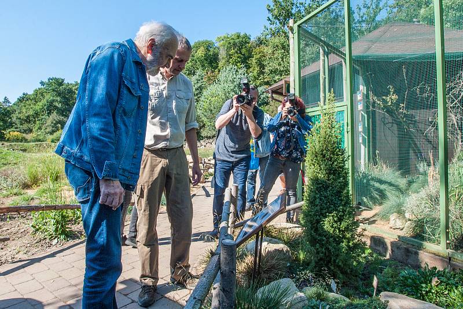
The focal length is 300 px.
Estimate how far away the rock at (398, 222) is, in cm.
369.7
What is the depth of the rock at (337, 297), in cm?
236.5
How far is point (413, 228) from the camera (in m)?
3.46
